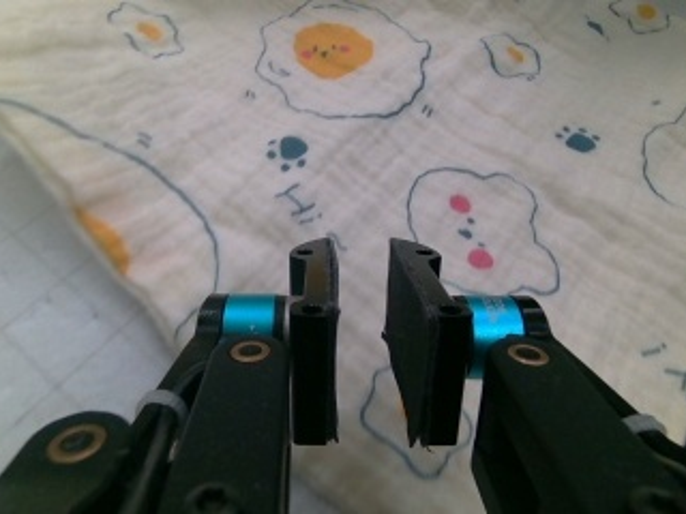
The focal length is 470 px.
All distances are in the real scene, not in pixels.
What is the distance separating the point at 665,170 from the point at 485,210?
90 mm

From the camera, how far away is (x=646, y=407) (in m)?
0.14

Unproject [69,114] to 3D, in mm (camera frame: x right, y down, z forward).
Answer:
(-93, -48, 151)

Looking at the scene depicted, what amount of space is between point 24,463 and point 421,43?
22.0cm

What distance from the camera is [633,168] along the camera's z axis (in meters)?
0.20

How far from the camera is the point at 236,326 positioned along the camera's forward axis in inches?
3.13

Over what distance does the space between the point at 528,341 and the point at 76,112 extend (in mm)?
157

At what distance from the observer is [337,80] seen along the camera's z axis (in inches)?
7.64

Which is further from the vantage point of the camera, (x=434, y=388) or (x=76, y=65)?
(x=76, y=65)

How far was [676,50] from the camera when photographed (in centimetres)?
24.8

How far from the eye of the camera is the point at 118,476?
5.1 centimetres

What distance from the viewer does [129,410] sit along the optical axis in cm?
11.6

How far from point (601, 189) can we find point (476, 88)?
67 millimetres

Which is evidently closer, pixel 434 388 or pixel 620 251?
pixel 434 388

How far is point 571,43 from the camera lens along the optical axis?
0.24 meters

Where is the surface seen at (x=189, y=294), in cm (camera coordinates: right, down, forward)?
(-3.9, 1.0, 11.7)

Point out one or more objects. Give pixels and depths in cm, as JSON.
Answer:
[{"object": "cloth", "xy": [504, 138], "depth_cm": 19.6}]

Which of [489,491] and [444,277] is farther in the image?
[444,277]
